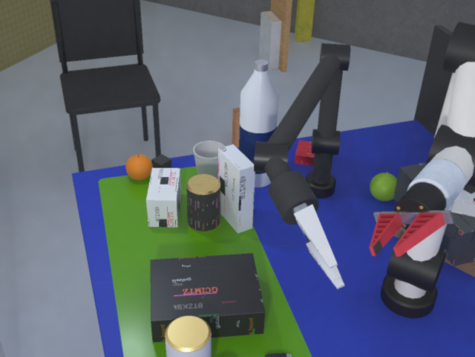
Can you tell how far the point at [103, 107] is from the camera? Use feet. Answer in JSON.
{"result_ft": 9.2}
Can you tell how far the cup at [207, 152] is from the camera? Use feet. Answer in JSON.
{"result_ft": 5.0}
Can you tell how far the point at [302, 274] is from the camera? Use feet. Answer in JSON.
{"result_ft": 4.1}
Can you tell how far the point at [249, 100] is from the camera? Use feet. Answer in JSON.
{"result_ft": 4.5}
